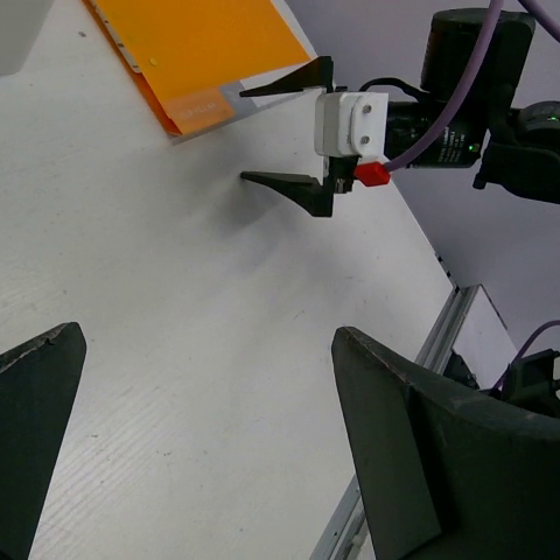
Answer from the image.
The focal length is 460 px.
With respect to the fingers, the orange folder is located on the left.
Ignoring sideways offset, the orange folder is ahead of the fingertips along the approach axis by three hundred ninety-nine millimetres.
